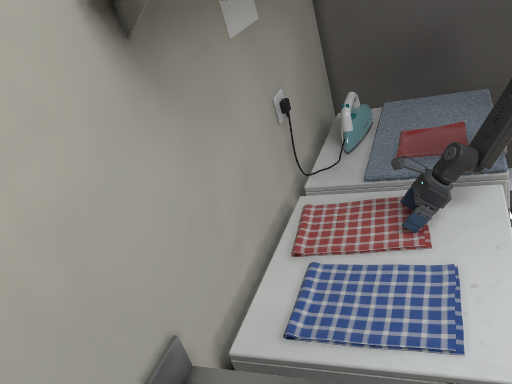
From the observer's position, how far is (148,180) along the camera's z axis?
781 mm

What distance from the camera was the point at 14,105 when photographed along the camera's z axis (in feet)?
1.812

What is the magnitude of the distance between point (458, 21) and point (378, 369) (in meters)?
1.394

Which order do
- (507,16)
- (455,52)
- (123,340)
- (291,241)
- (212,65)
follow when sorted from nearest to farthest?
(123,340) < (212,65) < (291,241) < (507,16) < (455,52)

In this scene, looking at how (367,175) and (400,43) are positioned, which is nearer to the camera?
(367,175)

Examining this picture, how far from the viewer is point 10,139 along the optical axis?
0.545m

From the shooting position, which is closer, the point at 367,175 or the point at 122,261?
the point at 122,261

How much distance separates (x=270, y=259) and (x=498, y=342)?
24.15 inches

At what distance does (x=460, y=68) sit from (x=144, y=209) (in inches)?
58.39

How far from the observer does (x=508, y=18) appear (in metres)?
1.609

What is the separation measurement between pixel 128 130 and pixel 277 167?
0.659m

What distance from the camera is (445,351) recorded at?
78.2cm

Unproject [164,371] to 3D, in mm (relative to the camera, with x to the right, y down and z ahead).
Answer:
(-156, 307, 767)

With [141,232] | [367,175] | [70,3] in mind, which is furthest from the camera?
[367,175]

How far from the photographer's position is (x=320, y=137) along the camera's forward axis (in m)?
1.782

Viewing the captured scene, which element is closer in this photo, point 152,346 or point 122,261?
point 122,261

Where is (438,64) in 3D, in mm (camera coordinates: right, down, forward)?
(718, -502, 1767)

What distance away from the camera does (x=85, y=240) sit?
643mm

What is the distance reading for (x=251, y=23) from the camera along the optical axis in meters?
1.226

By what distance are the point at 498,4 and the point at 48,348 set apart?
1751 mm

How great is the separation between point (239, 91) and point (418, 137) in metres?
0.659

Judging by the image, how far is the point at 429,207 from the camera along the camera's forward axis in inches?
41.84

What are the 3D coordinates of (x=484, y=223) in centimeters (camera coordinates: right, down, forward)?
(53.1, 7.3, 104.3)
